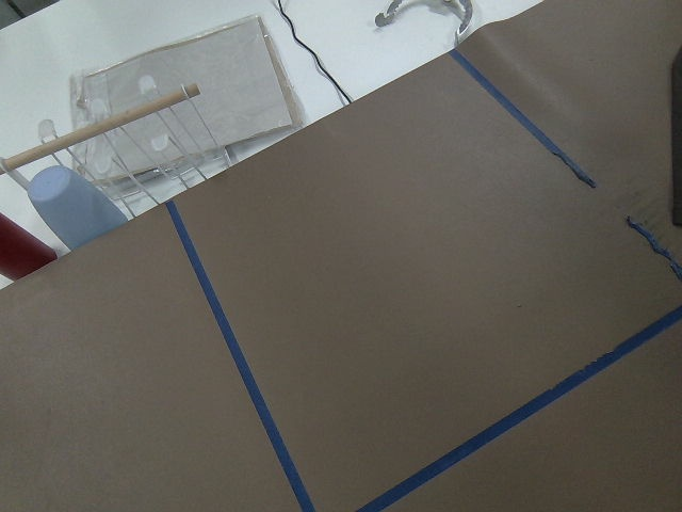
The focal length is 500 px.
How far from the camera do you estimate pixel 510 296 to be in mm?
480

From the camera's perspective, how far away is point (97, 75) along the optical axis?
0.864m

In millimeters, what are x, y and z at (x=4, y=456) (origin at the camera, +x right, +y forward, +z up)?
(-330, 482, -193)

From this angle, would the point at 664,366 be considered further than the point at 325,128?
No

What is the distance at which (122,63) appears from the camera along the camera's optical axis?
86.8cm

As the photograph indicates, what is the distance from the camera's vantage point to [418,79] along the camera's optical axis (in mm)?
620

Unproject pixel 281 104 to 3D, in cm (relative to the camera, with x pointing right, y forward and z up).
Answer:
(-9.2, 76.8, 24.0)

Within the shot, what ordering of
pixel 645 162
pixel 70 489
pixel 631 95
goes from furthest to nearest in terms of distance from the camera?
pixel 631 95, pixel 645 162, pixel 70 489

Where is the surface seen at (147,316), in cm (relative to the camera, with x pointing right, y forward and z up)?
(-20.7, 52.9, -6.1)

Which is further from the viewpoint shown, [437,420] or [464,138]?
[464,138]

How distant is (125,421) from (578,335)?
1.432 ft

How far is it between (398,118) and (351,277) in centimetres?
21.4

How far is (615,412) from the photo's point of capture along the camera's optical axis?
1.380 ft

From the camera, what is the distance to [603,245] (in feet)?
1.603

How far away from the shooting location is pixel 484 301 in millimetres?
482

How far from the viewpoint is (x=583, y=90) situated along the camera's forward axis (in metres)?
0.576

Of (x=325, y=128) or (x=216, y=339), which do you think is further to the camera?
(x=325, y=128)

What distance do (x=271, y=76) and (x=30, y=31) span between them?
0.532 metres

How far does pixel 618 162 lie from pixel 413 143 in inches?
8.63

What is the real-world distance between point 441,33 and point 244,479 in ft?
2.314

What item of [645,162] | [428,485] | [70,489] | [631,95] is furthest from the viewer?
[631,95]

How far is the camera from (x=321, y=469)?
0.435 metres

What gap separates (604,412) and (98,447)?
1.517ft
